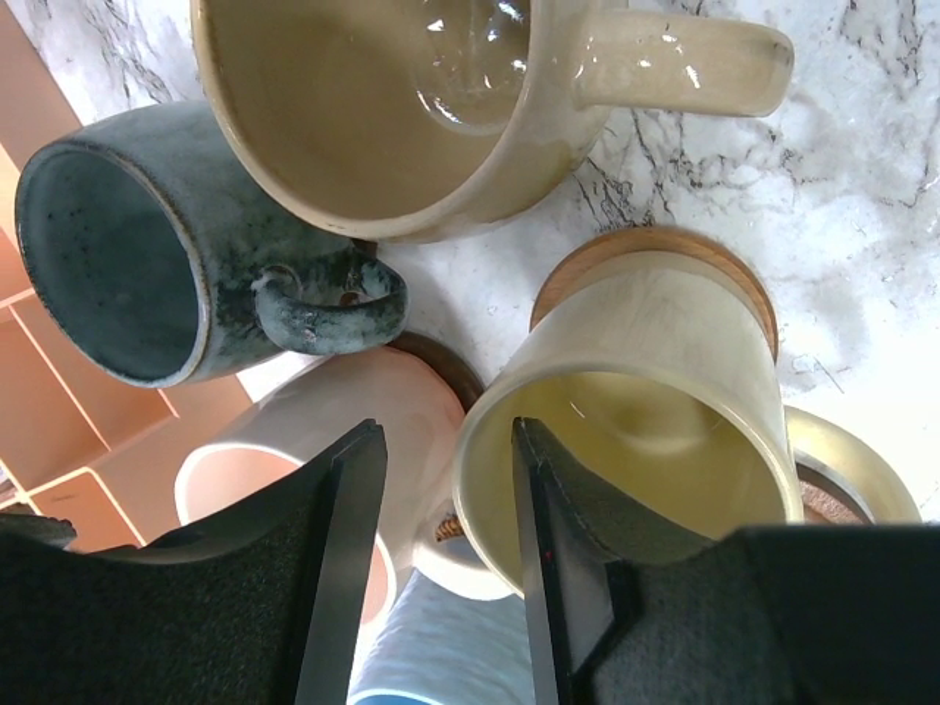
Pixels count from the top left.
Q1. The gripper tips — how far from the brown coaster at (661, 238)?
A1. About 4.2 inches

